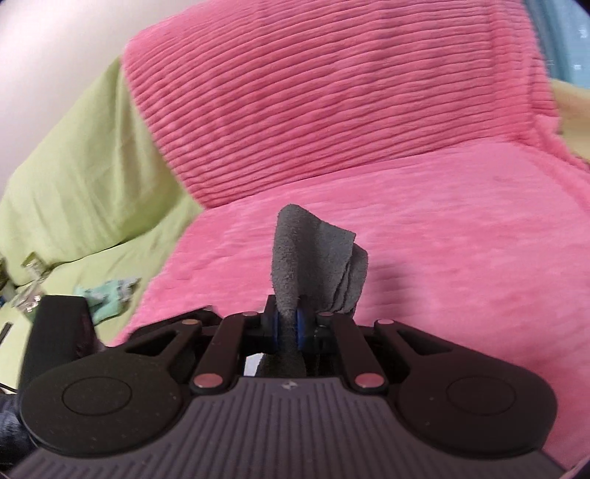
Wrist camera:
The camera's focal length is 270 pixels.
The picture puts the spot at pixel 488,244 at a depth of 26 centimeters.
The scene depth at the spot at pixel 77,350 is 10 centimeters.
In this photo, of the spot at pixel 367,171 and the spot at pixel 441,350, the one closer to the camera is the spot at pixel 441,350.
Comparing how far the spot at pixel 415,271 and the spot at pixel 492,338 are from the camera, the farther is the spot at pixel 415,271.
